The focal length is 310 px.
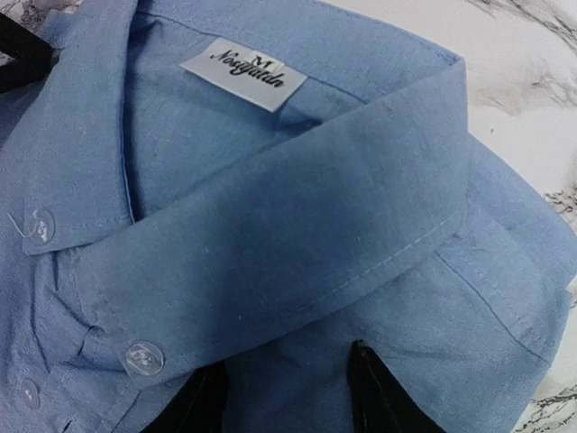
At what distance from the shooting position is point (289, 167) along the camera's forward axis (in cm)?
7.7

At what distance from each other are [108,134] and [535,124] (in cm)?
17.2

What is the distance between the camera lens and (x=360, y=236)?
82 millimetres

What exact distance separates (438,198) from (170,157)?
8.6cm

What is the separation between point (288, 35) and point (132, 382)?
0.128m

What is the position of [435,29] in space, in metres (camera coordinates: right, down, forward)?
(0.069, -0.083, 0.110)

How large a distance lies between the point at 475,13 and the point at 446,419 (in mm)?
175

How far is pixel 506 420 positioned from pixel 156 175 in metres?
0.153

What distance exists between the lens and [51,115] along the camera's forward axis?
3.79 inches

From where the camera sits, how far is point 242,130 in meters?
0.096

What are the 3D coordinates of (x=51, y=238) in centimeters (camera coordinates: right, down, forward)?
(-8.0, 0.9, 8.8)

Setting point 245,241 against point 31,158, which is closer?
point 245,241

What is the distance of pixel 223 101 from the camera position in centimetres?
9.8

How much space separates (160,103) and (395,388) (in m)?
0.115

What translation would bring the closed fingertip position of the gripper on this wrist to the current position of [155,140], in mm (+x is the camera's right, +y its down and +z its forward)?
(-44, -77, 5)

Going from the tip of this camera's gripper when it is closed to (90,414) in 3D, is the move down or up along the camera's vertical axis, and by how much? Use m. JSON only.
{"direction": "down", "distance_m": 0.022}

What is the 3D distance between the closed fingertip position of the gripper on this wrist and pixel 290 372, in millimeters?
6

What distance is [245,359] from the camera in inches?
3.54

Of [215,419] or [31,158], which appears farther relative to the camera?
[31,158]

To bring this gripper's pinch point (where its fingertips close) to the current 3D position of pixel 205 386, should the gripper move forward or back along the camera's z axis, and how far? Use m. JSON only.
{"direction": "back", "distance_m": 0.022}

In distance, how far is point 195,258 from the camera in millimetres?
79

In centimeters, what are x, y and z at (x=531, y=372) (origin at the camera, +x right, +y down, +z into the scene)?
(9.2, 5.8, 7.8)

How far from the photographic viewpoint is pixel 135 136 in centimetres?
10.0

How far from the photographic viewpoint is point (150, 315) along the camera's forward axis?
79 millimetres
